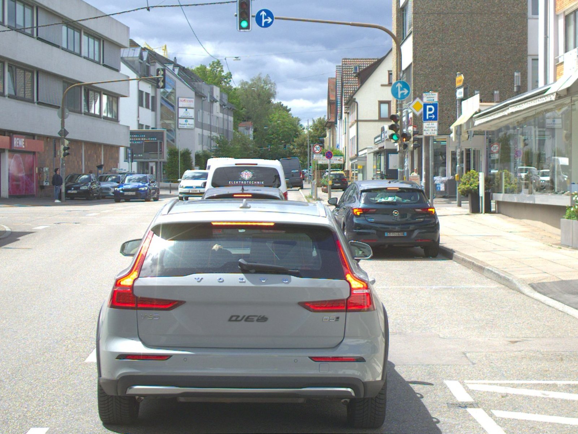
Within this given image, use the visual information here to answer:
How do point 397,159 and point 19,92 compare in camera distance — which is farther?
point 397,159

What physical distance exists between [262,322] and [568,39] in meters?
32.3

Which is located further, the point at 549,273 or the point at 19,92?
the point at 19,92

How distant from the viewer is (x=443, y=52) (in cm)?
5455

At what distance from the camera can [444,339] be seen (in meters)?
12.8

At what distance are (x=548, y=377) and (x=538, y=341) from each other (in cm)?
232

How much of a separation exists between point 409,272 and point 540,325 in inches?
261

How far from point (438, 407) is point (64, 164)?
65.9m

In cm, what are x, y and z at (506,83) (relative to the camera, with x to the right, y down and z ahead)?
(958, -584, 5457)

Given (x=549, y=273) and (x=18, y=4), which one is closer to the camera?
(x=549, y=273)

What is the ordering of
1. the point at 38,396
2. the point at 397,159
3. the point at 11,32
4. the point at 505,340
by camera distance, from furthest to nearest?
the point at 397,159 → the point at 11,32 → the point at 505,340 → the point at 38,396

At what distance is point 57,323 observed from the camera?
45.3 ft

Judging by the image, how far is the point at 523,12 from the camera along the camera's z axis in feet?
179

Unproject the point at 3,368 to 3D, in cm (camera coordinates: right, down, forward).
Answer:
(-243, 128, 1051)

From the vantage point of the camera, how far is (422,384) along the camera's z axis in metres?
9.98

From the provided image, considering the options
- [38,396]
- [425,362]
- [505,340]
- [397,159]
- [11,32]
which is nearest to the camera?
[38,396]

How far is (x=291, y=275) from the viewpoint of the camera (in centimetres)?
895

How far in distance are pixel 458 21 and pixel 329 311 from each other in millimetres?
48651

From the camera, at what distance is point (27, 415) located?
8465mm

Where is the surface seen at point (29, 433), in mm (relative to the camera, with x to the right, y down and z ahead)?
(-1660, 1372, 7913)

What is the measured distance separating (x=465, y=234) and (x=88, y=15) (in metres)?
52.4

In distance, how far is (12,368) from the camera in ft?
34.9

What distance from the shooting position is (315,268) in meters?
8.96
